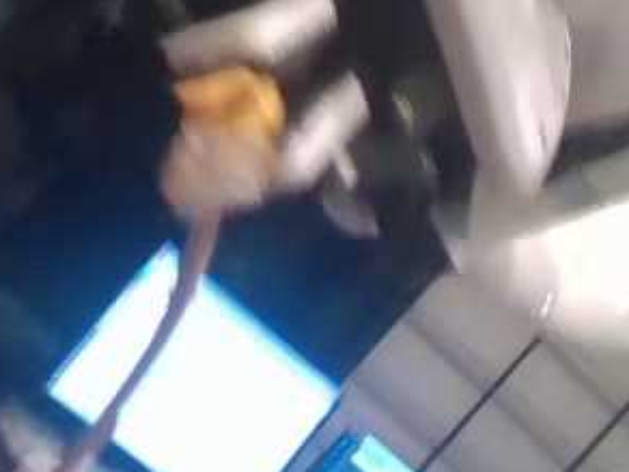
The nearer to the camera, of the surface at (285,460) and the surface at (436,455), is the surface at (285,460).
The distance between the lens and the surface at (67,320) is 2.36 metres.
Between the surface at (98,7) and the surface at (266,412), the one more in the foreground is the surface at (266,412).
